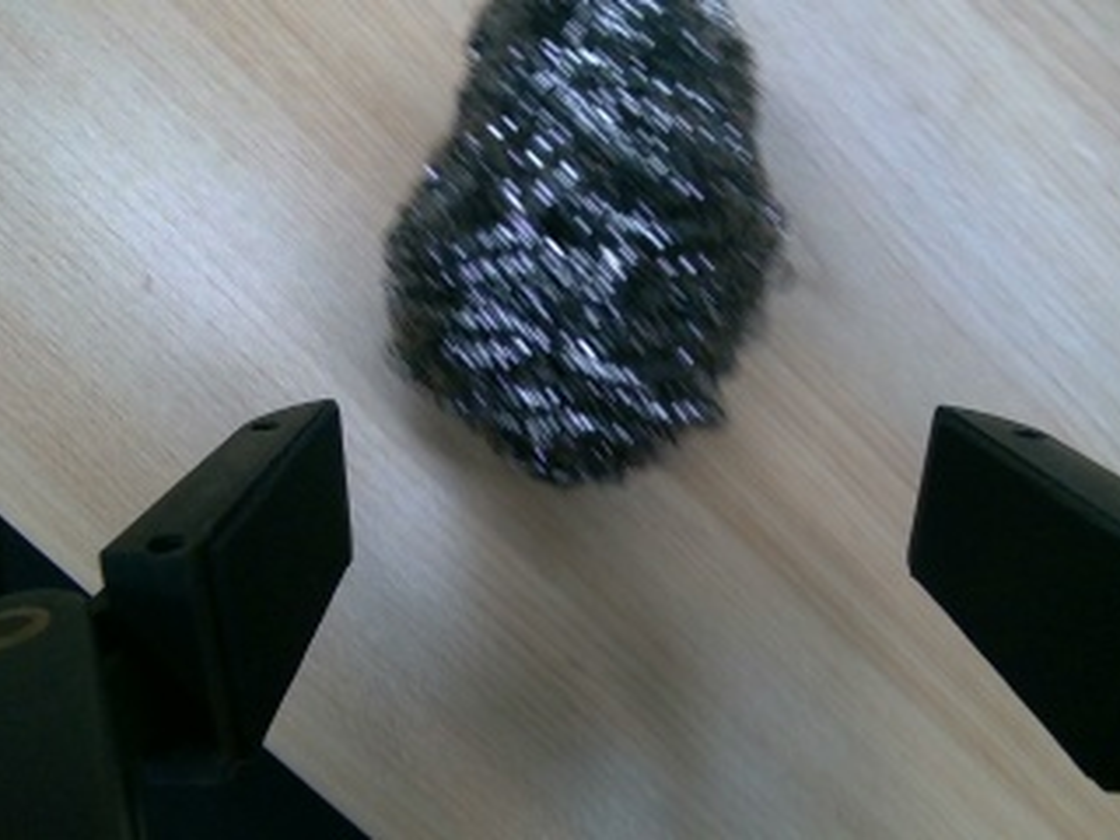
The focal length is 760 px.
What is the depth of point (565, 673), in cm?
13.9
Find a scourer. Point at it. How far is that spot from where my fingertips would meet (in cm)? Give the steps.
Where the fingertips would meet: pixel (625, 478), depth ≈ 11.2 cm
Scourer: pixel (586, 236), depth ≈ 8.9 cm
Ahead = object depth - fingertip depth = 8.9 - 11.2 = -2.3 cm
Right of the fingertips ≈ -0.6 cm
Down from the fingertips ≈ -3.0 cm
Distance = √(ahead² + right² + down²) = √((-2.3)² + (-0.6)² + (-3.0)²) = 3.8 cm
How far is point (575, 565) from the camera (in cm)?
13.7
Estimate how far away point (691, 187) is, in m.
0.087
